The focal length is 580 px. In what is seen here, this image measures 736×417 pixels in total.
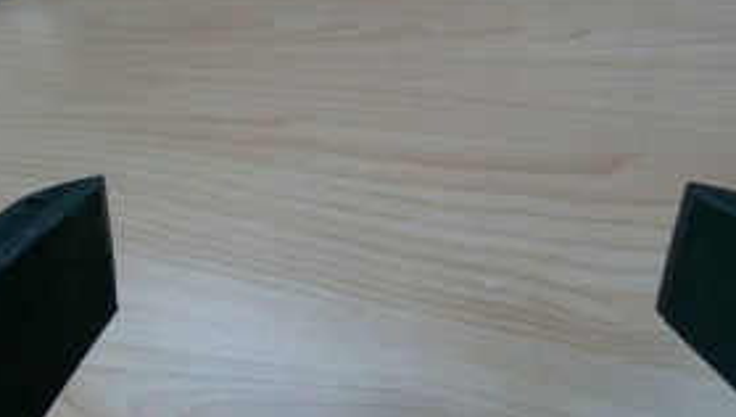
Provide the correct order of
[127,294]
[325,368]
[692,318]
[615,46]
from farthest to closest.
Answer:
[615,46], [127,294], [325,368], [692,318]

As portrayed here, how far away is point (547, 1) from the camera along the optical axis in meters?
0.305

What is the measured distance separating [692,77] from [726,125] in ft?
0.108

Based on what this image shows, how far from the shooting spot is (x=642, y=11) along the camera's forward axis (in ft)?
0.928

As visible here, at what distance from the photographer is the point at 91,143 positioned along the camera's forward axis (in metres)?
0.248

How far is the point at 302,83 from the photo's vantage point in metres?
0.268

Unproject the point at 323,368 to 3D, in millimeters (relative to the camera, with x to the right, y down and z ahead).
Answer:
(-12, 42, 155)

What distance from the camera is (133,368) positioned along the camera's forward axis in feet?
0.525

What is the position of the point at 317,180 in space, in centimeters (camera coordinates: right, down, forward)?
(-1.9, -1.0, 21.3)

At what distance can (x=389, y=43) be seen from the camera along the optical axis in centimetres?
28.8

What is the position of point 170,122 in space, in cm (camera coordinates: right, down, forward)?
(-9.1, -3.9, 25.5)

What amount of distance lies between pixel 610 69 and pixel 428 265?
13.3 cm

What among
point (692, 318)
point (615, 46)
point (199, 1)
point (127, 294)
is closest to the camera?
point (692, 318)

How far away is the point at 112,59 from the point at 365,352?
24.3 cm

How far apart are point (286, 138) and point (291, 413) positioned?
0.397ft

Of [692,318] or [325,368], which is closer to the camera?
[692,318]

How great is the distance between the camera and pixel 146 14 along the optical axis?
14.02 inches

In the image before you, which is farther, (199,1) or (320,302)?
(199,1)

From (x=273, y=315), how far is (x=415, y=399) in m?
0.049

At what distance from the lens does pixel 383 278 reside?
0.176 m

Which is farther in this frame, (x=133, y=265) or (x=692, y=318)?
(x=133, y=265)

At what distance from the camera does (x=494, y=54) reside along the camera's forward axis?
10.59 inches

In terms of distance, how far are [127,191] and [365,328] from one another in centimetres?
11.7
